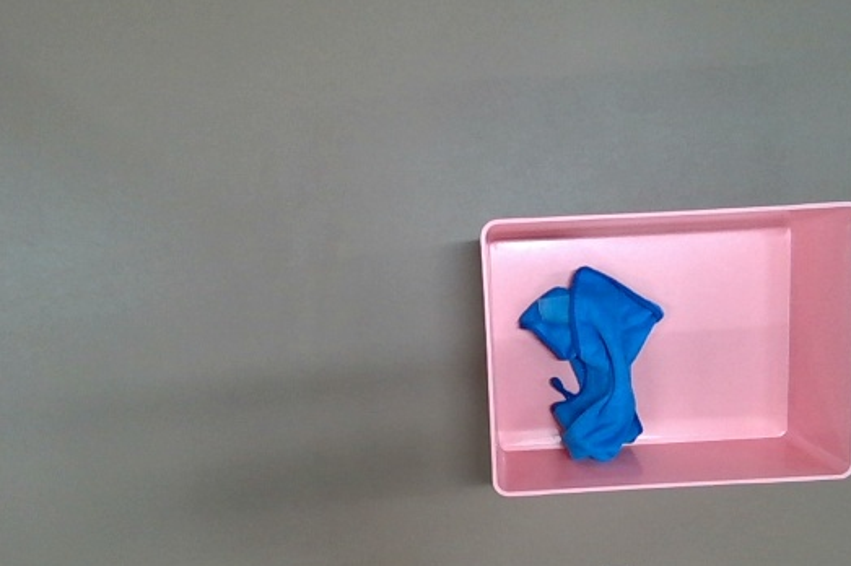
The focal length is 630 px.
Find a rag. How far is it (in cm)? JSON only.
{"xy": [593, 358], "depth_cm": 60.9}
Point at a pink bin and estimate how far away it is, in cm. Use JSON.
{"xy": [832, 337], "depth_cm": 57.3}
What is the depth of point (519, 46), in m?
0.598
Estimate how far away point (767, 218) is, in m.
0.590
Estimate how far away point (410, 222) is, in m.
0.623
